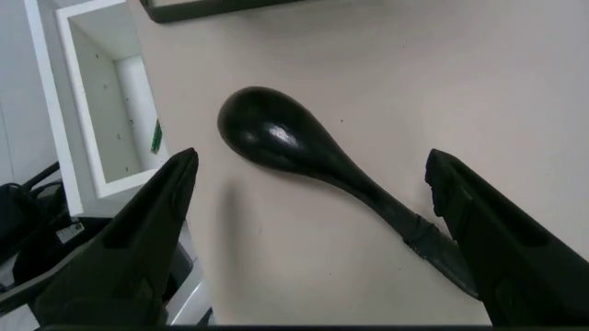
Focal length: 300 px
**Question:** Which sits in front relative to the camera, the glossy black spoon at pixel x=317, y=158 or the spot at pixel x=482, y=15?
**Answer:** The glossy black spoon at pixel x=317, y=158.

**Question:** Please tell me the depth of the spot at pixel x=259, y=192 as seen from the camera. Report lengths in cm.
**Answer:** 15.9 cm.

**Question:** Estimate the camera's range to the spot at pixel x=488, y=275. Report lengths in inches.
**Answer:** 3.3 in.

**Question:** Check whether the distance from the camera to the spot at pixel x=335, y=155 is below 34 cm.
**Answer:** Yes.

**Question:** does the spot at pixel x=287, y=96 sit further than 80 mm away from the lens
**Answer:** Yes.

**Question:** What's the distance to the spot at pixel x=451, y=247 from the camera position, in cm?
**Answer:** 14.8 cm.

